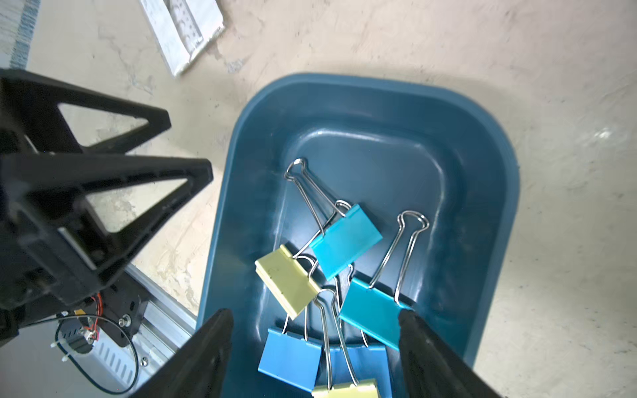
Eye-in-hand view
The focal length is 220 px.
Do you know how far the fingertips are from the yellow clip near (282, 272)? About 96 millimeters from the yellow clip near (282, 272).
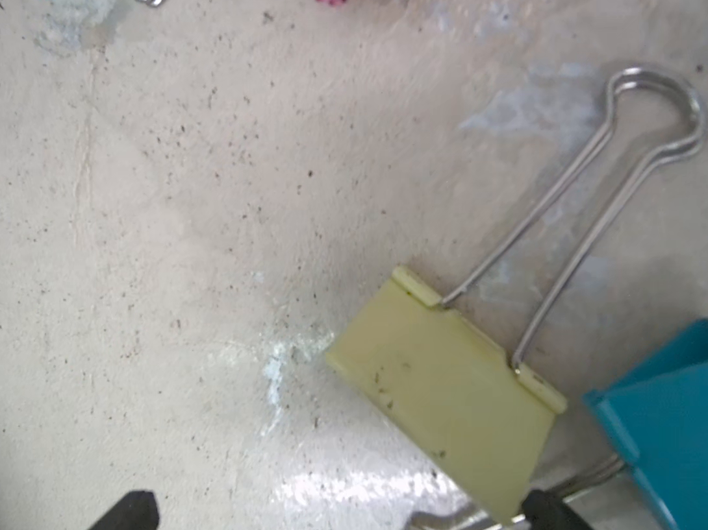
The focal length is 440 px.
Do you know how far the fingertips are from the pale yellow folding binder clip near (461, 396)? About 37 millimeters from the pale yellow folding binder clip near (461, 396).
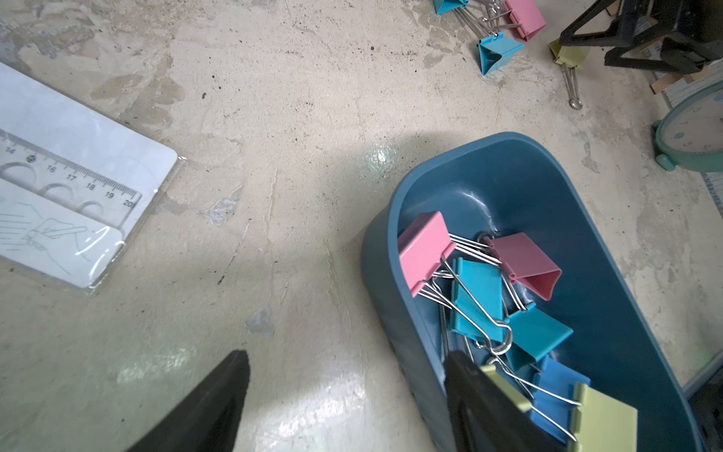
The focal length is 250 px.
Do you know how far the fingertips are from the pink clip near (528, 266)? About 165 millimeters from the pink clip near (528, 266).
